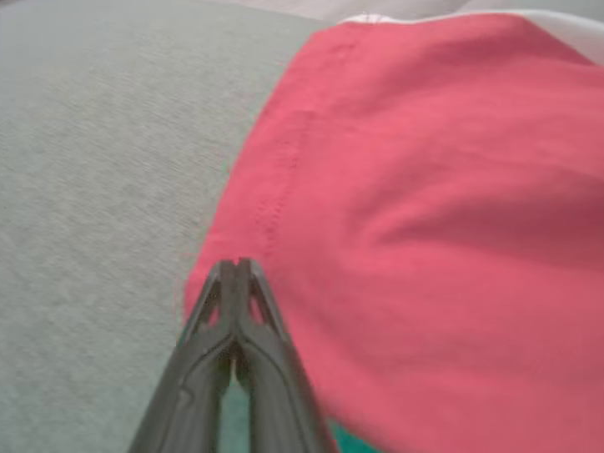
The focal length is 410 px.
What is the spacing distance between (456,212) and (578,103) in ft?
0.183

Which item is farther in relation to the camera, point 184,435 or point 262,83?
point 262,83

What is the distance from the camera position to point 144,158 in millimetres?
187

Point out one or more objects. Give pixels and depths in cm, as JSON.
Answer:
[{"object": "garment", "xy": [489, 240], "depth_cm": 11.2}]

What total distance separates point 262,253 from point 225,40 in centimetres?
22.9

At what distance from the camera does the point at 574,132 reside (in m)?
0.123

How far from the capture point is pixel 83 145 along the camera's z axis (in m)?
0.195

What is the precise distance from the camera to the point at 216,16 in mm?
330

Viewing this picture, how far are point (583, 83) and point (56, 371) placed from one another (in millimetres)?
187

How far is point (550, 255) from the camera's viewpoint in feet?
0.364

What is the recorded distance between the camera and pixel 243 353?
0.242ft

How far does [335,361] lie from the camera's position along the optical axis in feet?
0.322

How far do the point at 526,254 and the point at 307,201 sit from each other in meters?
0.056

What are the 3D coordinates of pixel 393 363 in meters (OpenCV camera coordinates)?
(0.020, 0.031, 0.097)

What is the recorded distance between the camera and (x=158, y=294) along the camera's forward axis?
13.6 cm

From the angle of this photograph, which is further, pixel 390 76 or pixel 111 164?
pixel 111 164

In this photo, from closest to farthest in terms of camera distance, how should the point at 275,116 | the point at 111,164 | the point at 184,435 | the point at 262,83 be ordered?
the point at 184,435
the point at 275,116
the point at 111,164
the point at 262,83

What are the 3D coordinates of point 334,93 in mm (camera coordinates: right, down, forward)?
(10, -43, 139)
